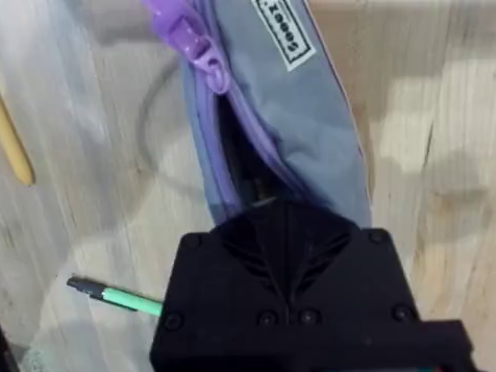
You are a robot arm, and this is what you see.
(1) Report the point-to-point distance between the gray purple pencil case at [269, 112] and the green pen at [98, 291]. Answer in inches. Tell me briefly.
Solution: ~10.1in
